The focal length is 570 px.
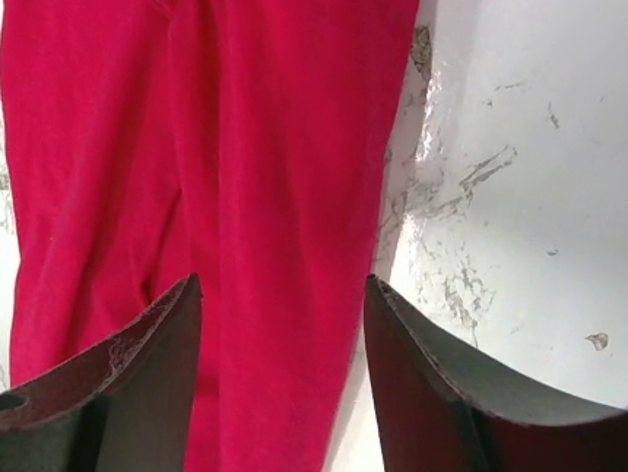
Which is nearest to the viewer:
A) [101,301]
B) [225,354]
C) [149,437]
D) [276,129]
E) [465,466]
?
[465,466]

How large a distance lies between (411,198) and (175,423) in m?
0.100

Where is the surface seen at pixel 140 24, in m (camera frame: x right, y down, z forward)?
(-0.060, -0.073, 0.192)

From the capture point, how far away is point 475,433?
64 millimetres

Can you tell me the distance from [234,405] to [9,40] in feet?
0.595

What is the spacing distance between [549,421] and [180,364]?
0.077 metres

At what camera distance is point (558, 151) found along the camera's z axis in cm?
15.3

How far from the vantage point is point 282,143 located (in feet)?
0.543

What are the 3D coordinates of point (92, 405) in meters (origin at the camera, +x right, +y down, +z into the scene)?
(-0.028, 0.022, 0.073)

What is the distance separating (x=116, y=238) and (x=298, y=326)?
0.098 metres

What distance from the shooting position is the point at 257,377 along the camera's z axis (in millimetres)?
200

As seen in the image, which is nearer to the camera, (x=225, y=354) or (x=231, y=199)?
(x=231, y=199)

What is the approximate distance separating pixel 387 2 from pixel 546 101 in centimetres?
4.9

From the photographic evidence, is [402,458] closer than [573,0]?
Yes

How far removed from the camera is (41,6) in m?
0.225

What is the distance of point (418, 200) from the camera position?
178mm

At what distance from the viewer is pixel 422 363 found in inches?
3.64

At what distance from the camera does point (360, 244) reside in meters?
0.176

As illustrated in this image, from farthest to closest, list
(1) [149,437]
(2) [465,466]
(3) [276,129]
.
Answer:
(3) [276,129]
(1) [149,437]
(2) [465,466]

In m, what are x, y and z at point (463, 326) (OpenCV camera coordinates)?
(0.047, 0.028, 0.183)

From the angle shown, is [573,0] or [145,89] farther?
[145,89]

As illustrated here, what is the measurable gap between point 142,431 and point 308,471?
0.481ft

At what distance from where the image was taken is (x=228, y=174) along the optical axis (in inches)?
6.92
